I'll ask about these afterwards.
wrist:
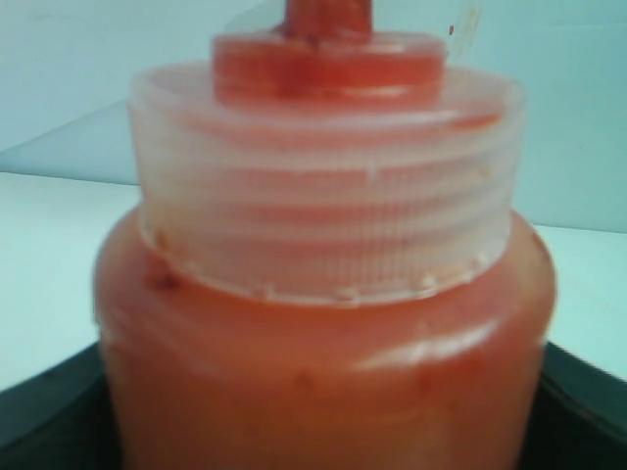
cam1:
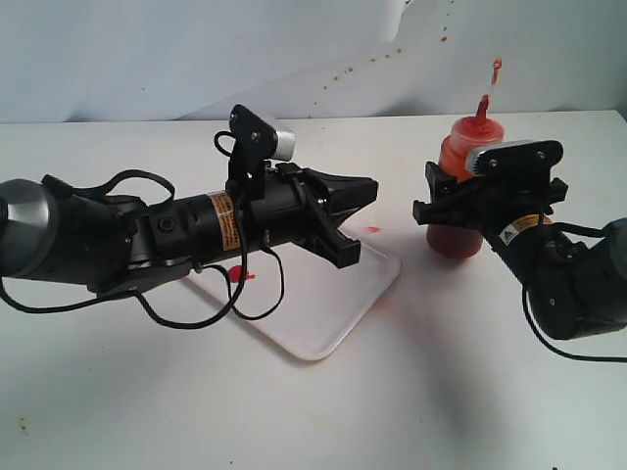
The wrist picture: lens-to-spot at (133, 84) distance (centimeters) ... 41.6
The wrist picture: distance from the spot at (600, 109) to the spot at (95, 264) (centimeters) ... 39.0
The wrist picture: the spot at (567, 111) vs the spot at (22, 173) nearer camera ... spot at (567, 111)
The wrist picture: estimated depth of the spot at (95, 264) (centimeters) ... 34.0
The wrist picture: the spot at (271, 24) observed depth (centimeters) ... 35.9
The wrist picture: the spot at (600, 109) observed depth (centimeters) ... 37.2
